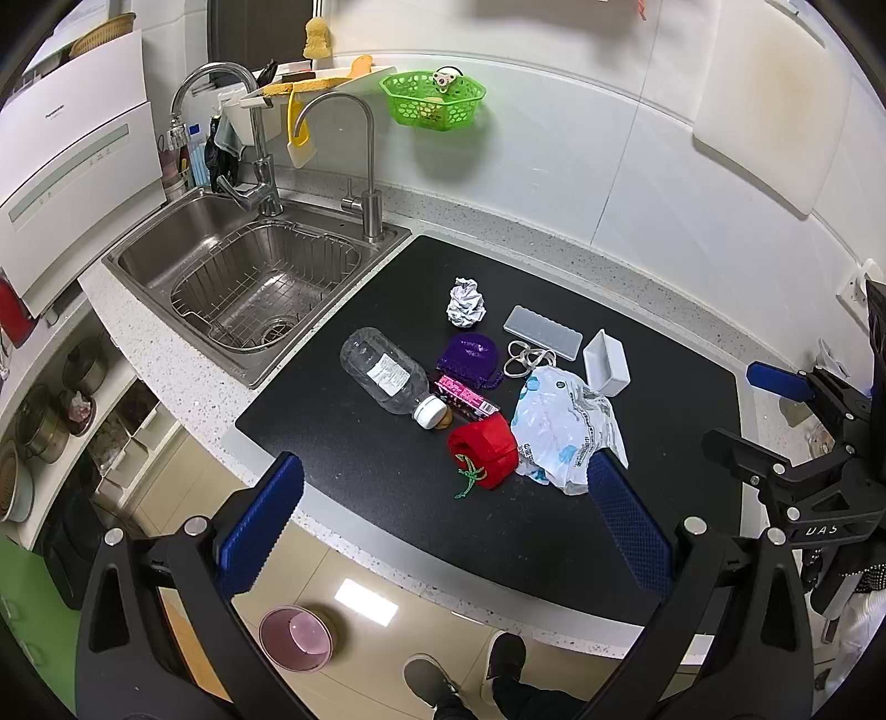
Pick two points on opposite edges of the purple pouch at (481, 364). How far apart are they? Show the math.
True size ≈ 7.8 cm
Opposite edges: (447, 345), (502, 376)
Size in the image = sqrt((502 - 447)^2 + (376 - 345)^2) = 63 px
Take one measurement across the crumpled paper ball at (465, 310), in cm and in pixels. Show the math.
True size ≈ 6.8 cm
Opposite edges: (462, 328), (472, 279)
Size in the image = sqrt((472 - 462)^2 + (328 - 279)^2) = 50 px
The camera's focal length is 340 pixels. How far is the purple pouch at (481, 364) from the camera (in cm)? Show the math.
Distance = focal length * true size / size in the image = 340 * 7.8 / 63 = 42.1 cm
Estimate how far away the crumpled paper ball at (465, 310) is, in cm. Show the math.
Distance = focal length * true size / size in the image = 340 * 6.8 / 50 = 46.2 cm
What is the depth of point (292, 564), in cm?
89.3
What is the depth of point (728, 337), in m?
0.469
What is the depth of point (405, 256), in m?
0.552
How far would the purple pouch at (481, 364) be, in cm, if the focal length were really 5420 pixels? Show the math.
Distance = focal length * true size / size in the image = 5420 * 7.8 / 63 = 671.0 cm
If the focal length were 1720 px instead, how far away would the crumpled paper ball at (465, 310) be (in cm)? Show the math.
Distance = focal length * true size / size in the image = 1720 * 6.8 / 50 = 233.9 cm
